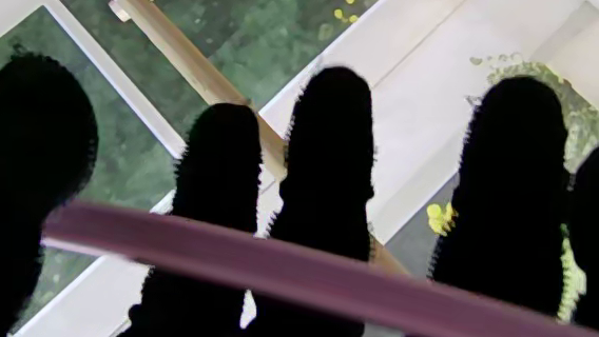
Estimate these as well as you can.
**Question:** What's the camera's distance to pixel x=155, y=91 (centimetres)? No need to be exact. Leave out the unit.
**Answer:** 47

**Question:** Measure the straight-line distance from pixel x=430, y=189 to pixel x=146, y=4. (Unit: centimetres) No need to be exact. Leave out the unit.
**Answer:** 25

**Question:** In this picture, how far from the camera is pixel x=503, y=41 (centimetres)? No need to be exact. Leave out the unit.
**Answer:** 46

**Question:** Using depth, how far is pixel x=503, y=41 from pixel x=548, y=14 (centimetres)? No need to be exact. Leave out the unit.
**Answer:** 4

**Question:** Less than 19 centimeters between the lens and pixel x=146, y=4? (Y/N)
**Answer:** N

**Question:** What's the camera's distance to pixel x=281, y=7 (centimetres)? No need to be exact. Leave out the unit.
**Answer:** 48

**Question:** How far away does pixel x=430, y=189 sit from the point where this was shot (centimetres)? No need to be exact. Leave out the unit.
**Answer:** 45

